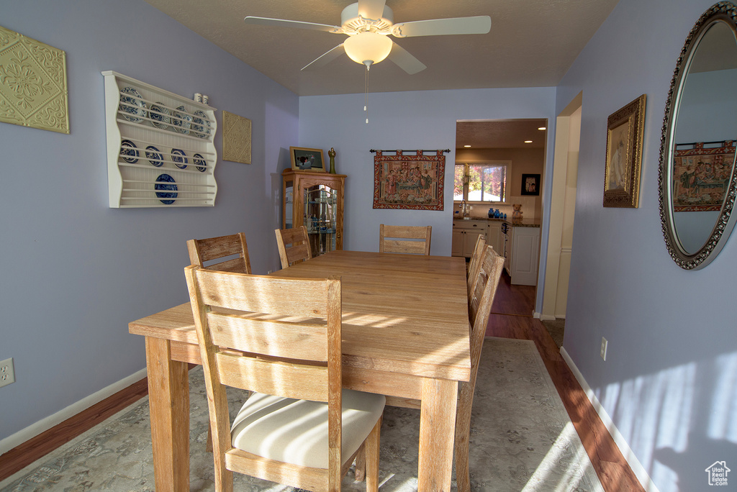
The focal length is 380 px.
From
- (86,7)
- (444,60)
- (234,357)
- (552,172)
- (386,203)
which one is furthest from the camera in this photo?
(386,203)

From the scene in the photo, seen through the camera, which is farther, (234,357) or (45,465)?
(45,465)

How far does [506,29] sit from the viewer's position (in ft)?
8.50

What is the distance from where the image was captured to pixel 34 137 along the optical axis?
1.81 meters

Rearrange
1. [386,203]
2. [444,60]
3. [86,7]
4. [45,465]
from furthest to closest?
[386,203], [444,60], [86,7], [45,465]

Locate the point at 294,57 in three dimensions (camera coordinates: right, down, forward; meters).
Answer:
(-0.65, -1.64, 3.27)

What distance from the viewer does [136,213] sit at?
94.1 inches

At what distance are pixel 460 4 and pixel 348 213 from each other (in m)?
2.65

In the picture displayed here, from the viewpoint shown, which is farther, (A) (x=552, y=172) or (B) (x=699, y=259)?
(A) (x=552, y=172)

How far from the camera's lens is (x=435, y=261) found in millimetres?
2566

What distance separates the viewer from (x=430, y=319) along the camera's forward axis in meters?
1.30

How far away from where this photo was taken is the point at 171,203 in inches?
103

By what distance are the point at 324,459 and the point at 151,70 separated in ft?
8.51

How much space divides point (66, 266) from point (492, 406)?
2.49 metres

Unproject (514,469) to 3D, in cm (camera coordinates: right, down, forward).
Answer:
(65, 100, 168)

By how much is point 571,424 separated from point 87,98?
10.4ft

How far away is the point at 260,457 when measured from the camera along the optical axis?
107cm

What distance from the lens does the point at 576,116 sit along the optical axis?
365cm

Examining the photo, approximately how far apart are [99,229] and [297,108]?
297 centimetres

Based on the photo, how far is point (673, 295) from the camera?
4.84 ft

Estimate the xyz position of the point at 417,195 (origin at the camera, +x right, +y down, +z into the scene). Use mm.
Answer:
(570, -587, 4340)

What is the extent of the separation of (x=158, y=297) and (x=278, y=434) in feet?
6.38

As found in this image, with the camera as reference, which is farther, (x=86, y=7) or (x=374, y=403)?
(x=86, y=7)
